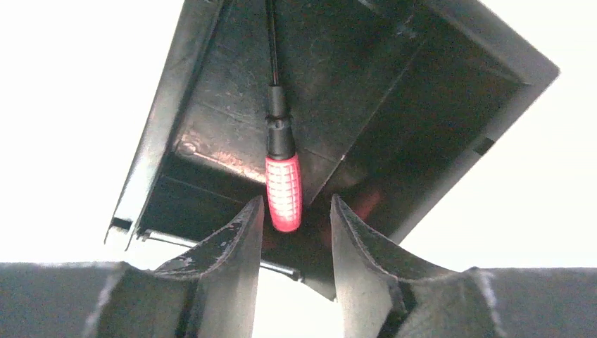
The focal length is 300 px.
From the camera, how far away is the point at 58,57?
0.145m

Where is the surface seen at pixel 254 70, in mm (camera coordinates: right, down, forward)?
(-25, -53, 162)

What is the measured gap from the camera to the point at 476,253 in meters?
0.290

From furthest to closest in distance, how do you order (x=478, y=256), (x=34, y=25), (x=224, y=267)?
1. (x=478, y=256)
2. (x=34, y=25)
3. (x=224, y=267)

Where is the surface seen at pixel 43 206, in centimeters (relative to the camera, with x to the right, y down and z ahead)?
(-16.2, 2.3, 18.8)

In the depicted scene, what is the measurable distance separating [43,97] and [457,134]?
7.89 inches

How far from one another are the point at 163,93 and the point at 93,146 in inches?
4.30

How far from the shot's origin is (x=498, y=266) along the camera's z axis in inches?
12.25

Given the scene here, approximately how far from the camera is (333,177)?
0.204 m

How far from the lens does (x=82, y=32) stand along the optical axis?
0.141 m

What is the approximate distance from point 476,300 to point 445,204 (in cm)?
23.3

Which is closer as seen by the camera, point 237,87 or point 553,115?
point 237,87

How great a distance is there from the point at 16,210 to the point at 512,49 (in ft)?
0.888

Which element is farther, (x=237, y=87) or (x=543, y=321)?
(x=237, y=87)

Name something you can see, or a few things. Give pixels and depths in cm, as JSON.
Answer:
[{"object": "screwdriver", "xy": [283, 187], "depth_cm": 18.3}, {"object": "bin", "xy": [436, 105], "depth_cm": 14.1}]

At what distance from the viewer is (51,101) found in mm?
155

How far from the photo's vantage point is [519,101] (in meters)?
0.107

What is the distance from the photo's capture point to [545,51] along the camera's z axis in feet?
0.607
